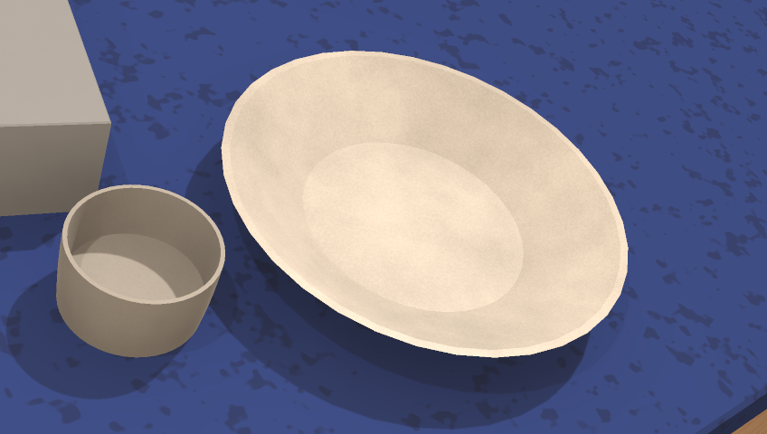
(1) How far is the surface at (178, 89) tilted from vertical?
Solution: Approximately 90 deg.
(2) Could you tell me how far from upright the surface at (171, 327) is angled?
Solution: Approximately 3 deg.
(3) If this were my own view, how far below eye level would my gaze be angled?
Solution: Approximately 41 deg.
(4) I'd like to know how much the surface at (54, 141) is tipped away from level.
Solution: Approximately 90 deg.
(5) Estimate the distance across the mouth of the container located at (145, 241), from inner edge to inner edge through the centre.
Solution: Approximately 1.8in.
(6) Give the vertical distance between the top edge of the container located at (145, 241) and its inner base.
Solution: Approximately 0.8in.
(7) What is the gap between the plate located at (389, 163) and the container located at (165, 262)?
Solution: Approximately 0.5in.
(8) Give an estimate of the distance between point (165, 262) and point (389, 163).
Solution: Approximately 4.3in.
